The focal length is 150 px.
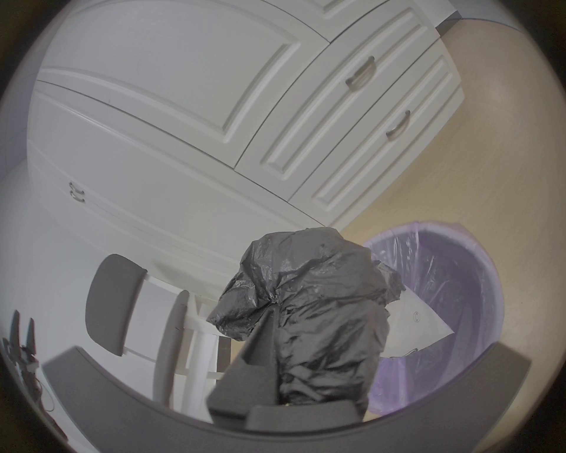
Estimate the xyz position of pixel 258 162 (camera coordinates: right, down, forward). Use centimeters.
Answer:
(-6.4, -16.8, 37.7)

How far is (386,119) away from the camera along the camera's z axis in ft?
1.042

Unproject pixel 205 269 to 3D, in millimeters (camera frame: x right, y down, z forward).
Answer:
(-355, 192, 638)

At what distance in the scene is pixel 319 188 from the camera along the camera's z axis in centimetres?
44.4

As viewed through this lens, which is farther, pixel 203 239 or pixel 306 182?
pixel 203 239

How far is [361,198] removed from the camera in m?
0.484

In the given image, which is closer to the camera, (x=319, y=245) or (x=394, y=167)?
(x=319, y=245)

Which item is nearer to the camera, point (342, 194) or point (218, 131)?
point (218, 131)

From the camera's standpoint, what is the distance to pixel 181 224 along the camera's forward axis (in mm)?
473

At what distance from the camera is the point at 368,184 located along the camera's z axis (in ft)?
1.470

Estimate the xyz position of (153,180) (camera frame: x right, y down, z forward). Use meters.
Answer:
(-0.389, -0.140, 0.358)

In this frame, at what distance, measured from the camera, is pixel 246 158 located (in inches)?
14.46

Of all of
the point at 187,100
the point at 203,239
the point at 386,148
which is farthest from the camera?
the point at 203,239

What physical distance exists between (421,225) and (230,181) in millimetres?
426

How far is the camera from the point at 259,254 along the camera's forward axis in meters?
0.084

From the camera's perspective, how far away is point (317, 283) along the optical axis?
2.64 inches

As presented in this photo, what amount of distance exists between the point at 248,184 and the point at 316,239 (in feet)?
1.232

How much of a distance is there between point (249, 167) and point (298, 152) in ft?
0.435

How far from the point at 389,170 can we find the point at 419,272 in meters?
0.399

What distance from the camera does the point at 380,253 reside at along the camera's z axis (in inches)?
7.65

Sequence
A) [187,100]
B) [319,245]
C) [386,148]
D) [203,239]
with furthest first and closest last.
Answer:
[203,239]
[386,148]
[187,100]
[319,245]

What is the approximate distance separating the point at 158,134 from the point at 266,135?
288 millimetres

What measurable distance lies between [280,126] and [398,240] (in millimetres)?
339
